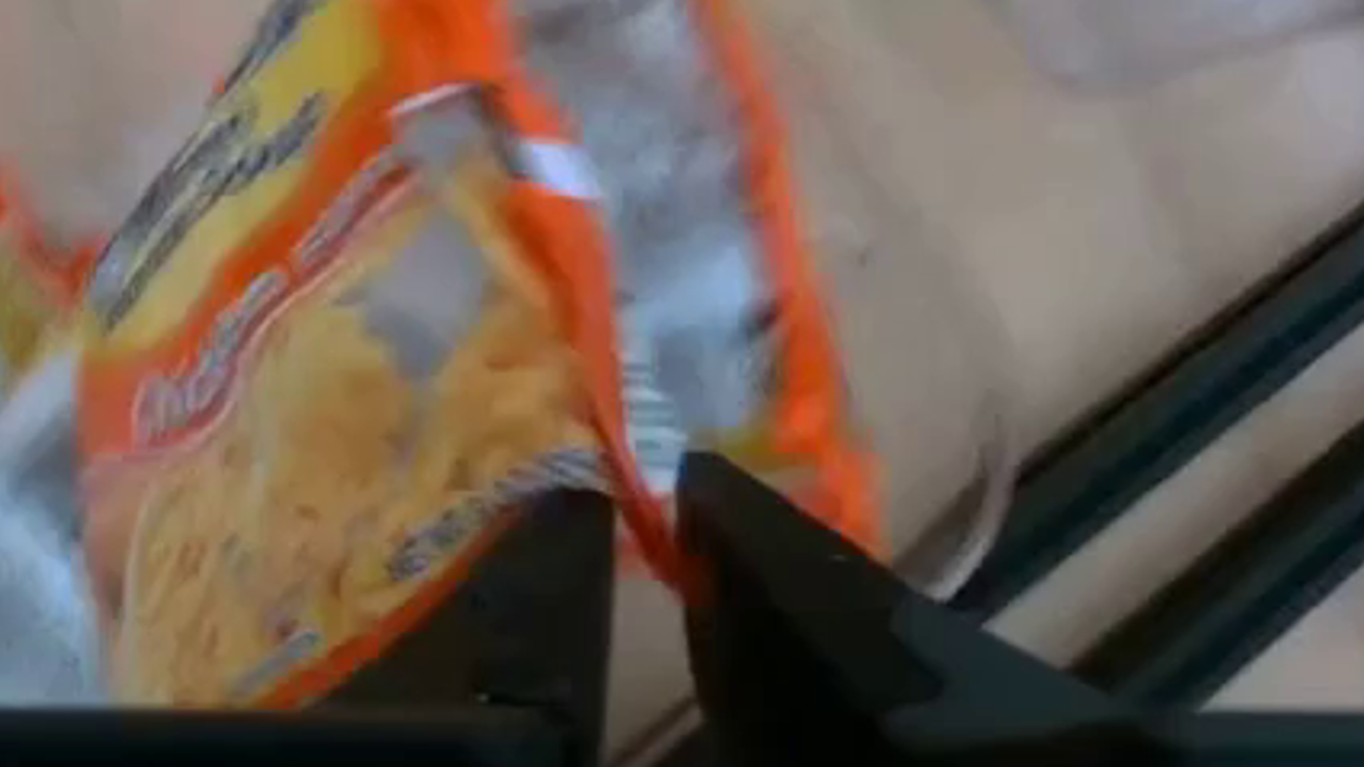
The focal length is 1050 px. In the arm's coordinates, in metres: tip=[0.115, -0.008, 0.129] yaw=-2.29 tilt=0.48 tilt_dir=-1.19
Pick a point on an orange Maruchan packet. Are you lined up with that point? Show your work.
Orange Maruchan packet: pixel (637, 49)
Spot straight below the gripper: (441, 428)
Error right in the image ≈ 0.009 m
Error up in the image ≈ 0.057 m
Image right, in the arm's axes = (cos(yaw), sin(yaw)) = (cos(-2.29), sin(-2.29)) = (-0.659, -0.752)
Image up, in the arm's axes = (-sin(yaw), cos(yaw)) = (0.752, -0.659)
Move = error right × image right + error up × image up = 0.009 × (-0.659, -0.752) + 0.057 × (0.752, -0.659) = (0.037, -0.044) m
New position = tip + move = (0.115, -0.008) + (0.037, -0.044) = (0.152, -0.052) m
Length of the move = √(0.037² + (-0.044)²) = 0.057 m
Lined up (within 0.02 m)? 0.057 ≥ 0.02, so no
